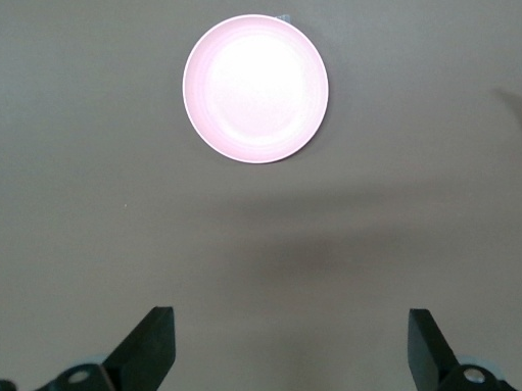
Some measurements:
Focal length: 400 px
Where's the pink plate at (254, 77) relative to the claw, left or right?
left
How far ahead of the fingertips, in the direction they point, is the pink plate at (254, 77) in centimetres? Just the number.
39.9
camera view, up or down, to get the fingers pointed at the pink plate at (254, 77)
up
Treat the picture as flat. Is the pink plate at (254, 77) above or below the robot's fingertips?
above
